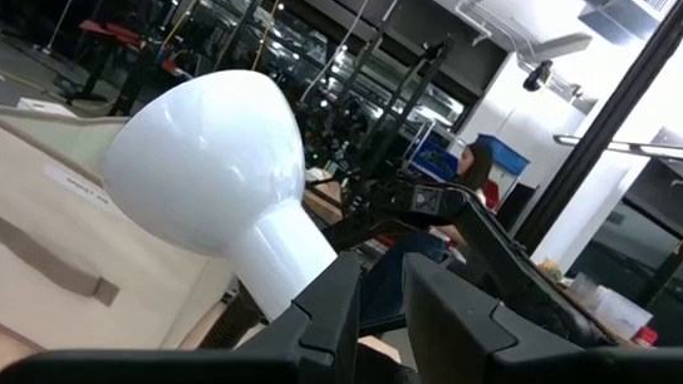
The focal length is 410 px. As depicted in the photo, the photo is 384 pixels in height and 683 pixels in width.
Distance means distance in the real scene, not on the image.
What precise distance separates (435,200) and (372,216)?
106 mm

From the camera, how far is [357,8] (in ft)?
16.37

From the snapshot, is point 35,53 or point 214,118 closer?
point 214,118

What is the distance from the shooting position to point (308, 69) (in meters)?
5.00

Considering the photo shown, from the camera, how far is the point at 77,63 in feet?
15.44

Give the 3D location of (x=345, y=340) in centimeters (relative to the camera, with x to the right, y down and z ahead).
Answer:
(0.1, 2.5, 6.7)

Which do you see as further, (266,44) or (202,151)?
(266,44)

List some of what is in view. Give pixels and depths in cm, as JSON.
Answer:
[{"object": "beige box", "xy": [34, 241], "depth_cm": 42.0}]

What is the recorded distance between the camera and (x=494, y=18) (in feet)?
15.93

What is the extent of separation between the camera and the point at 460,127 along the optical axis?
540.3cm

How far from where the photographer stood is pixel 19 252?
0.42 metres

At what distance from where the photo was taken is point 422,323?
0.08 m

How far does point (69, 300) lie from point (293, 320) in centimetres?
47.3

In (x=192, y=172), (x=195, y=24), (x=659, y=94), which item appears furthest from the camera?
(x=195, y=24)

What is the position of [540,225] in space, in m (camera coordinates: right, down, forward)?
(0.348, 0.059, 0.710)

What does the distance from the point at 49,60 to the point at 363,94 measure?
370.3 cm

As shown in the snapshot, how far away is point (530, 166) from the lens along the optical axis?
205.70 inches

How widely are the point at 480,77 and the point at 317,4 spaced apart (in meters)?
2.30
